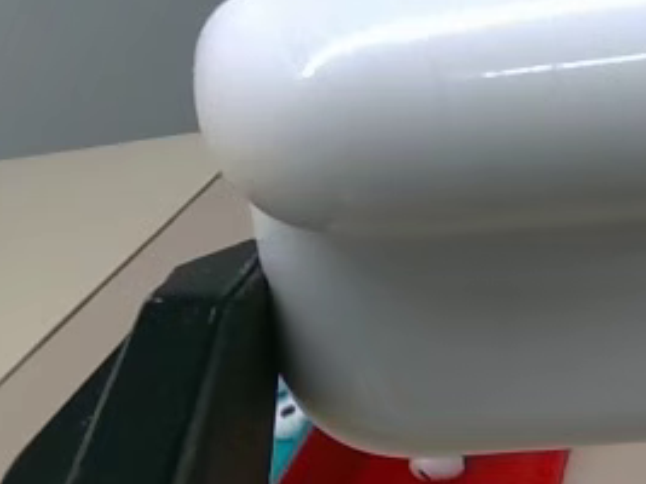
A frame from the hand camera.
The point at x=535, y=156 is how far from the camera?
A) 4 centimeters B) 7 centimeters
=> B
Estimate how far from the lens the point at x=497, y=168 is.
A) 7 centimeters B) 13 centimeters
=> A
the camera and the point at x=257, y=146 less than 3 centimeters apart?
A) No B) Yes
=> A
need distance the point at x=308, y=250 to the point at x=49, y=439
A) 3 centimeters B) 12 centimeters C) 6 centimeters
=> A
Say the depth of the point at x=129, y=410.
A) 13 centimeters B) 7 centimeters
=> B
